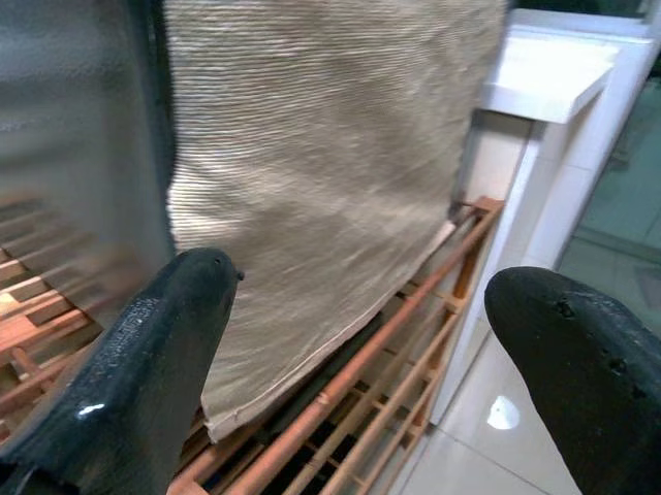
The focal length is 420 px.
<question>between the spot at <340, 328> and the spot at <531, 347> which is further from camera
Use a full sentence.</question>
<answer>Comparing the spot at <340, 328> with the spot at <531, 347>, the object at greater depth is the spot at <340, 328>.</answer>
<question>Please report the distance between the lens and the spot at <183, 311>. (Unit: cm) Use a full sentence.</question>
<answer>From the viewpoint of this photo, the spot at <183, 311> is 7.1 centimeters away.</answer>
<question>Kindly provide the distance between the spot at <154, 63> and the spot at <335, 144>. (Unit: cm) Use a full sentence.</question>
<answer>The distance of the spot at <154, 63> from the spot at <335, 144> is about 9.1 centimeters.</answer>
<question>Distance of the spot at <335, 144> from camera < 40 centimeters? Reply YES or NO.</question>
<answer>YES</answer>
